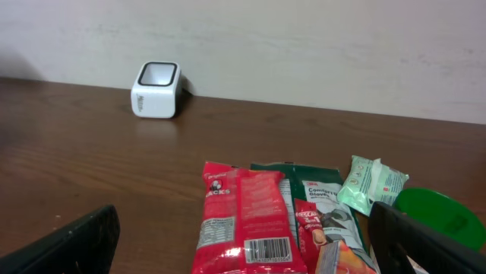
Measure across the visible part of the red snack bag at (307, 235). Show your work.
True size ~ 2.7 cm
Edges: (298, 237), (323, 233)
Apparent size = sqrt((323 - 298)**2 + (237 - 233)**2) = 25 px
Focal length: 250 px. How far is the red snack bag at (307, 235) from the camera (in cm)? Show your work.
Depth = focal length * true size / apparent size = 250 * 2.7 / 25 = 27.0 cm
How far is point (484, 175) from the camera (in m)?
0.408
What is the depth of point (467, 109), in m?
0.566
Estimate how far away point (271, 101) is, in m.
0.616
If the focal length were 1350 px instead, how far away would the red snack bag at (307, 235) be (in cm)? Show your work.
Depth = focal length * true size / apparent size = 1350 * 2.7 / 25 = 145.8 cm
